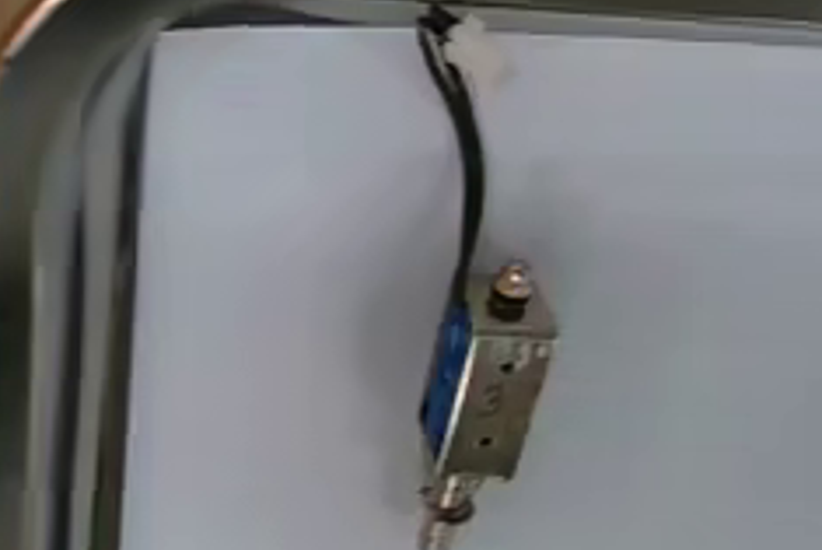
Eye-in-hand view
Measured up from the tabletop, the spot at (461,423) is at 17 mm.
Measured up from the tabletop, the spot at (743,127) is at 0 mm.
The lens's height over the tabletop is 192 mm.
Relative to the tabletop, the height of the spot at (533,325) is 17 mm.
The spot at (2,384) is 30 mm above the tabletop.
